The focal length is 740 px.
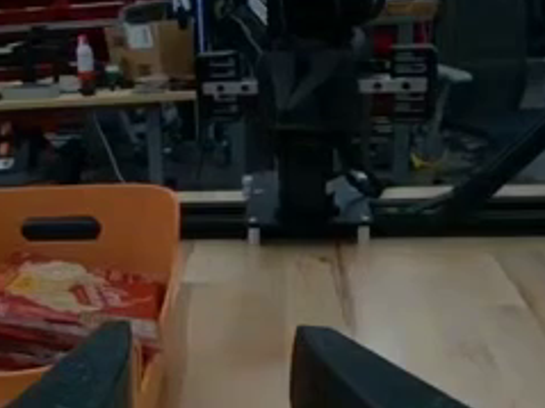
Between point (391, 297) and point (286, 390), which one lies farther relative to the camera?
point (391, 297)

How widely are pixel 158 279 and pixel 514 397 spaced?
0.238 meters

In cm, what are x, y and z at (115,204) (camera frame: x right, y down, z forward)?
(-11.3, 0.0, 51.9)

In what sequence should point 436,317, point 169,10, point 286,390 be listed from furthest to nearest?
point 169,10 → point 436,317 → point 286,390

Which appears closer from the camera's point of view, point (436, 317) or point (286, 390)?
point (286, 390)

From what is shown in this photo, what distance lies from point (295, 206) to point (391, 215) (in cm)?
9.6

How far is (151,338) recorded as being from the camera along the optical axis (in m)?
0.367

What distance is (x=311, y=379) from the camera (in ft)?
0.316

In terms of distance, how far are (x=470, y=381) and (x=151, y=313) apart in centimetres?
21.6

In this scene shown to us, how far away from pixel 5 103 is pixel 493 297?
9.197 feet

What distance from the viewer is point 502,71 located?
3.885 m

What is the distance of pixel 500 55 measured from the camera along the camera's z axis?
3887 mm

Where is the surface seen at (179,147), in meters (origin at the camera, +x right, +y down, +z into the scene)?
(-0.492, -0.292, 3.797)

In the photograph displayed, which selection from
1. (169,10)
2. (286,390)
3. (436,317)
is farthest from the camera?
(169,10)

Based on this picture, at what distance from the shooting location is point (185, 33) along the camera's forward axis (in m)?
3.217

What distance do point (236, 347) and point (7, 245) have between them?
0.602 feet

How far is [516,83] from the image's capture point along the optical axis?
3.890m

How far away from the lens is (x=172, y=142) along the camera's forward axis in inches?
148.83

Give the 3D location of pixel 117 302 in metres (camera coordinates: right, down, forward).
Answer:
(-0.089, 0.056, 0.414)

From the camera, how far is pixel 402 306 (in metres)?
0.606

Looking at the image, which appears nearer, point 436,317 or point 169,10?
point 436,317

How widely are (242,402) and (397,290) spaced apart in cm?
21.5

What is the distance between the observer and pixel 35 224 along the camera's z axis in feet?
1.733
